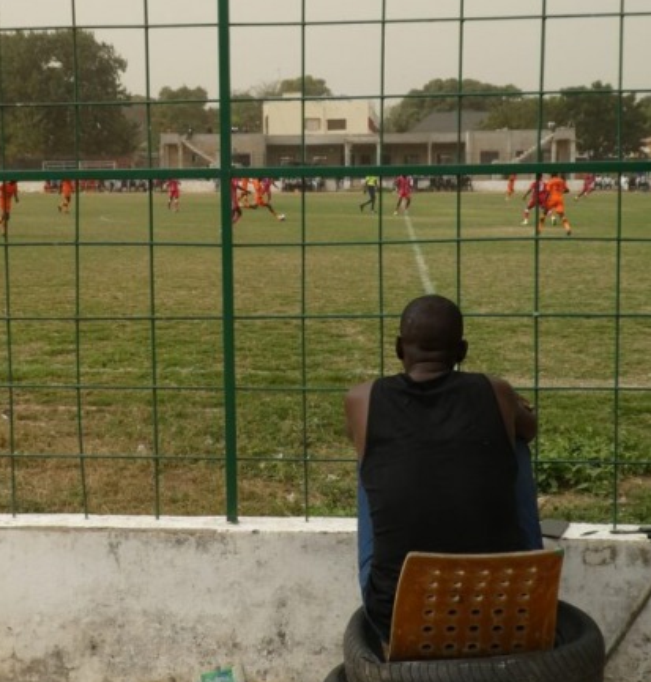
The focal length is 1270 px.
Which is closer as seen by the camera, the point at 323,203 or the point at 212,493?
the point at 212,493

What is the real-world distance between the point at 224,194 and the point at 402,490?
5.31ft

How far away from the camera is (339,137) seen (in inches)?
207

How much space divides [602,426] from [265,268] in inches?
557

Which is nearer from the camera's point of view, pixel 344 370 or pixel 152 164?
pixel 152 164

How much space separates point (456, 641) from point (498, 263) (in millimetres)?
20834

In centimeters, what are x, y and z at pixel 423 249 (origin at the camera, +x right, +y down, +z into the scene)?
(207, -194, 2718)

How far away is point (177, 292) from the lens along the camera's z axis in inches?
768

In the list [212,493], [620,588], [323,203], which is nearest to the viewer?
[620,588]

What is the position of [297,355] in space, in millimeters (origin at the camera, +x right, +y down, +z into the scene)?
(-285, 142, 12699)

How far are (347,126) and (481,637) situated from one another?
92.1 inches

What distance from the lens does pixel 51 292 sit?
19551mm

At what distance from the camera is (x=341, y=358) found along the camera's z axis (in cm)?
1261

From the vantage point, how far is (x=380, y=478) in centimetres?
388

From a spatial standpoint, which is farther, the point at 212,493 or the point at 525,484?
the point at 212,493

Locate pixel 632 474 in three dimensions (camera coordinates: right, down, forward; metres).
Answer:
(1.84, 0.81, 7.66)

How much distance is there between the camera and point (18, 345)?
13.5 meters

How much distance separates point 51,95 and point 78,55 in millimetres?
268

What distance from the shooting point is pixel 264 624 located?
4881mm

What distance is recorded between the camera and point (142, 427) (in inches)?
361

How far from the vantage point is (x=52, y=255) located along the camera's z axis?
25.5 meters

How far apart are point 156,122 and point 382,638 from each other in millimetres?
2293

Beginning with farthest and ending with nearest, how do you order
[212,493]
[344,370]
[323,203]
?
[323,203]
[344,370]
[212,493]
